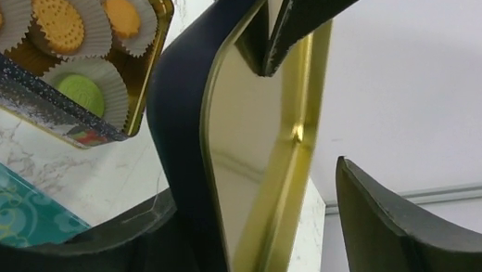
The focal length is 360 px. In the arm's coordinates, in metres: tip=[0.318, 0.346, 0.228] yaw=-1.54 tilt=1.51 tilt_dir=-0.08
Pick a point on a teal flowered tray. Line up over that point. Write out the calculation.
Teal flowered tray: pixel (23, 218)
Going straight down, the gripper lands at: (244, 172)
Offset right in the image ≈ 0.024 m (measured parallel to the ground, though from here the point appears left of the landing spot)
Offset up in the image ≈ 0.013 m (measured parallel to the ground, though from here the point appears below the landing spot)
Image right, in the arm's axes = (cos(yaw), sin(yaw)) = (cos(-1.54), sin(-1.54)) = (0.031, -1.000)
Image up, in the arm's axes = (-sin(yaw), cos(yaw)) = (1.000, 0.031)
Move = offset right × image right + offset up × image up = 0.024 × (0.031, -1.000) + 0.013 × (1.000, 0.031) = (0.014, -0.024) m
New position = tip + move = (0.318, 0.346) + (0.014, -0.024) = (0.332, 0.322) m
Distance to move = √(0.014² + (-0.024)²) = 0.028 m
Lined up already (within 0.02 m)? 0.028 ≥ 0.02, so no
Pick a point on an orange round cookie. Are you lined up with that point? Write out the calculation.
Orange round cookie: pixel (60, 21)
Going straight down, the gripper lands at: (244, 172)
Offset right in the image ≈ -0.016 m
Offset up in the image ≈ 0.162 m
Image right, in the arm's axes = (cos(yaw), sin(yaw)) = (cos(-1.54), sin(-1.54)) = (0.031, -1.000)
Image up, in the arm's axes = (-sin(yaw), cos(yaw)) = (1.000, 0.031)
Move = offset right × image right + offset up × image up = -0.016 × (0.031, -1.000) + 0.162 × (1.000, 0.031) = (0.162, 0.021) m
New position = tip + move = (0.318, 0.346) + (0.162, 0.021) = (0.480, 0.367) m
Distance to move = √(0.162² + 0.021²) = 0.163 m
Lined up (within 0.02 m)? 0.163 ≥ 0.02, so no
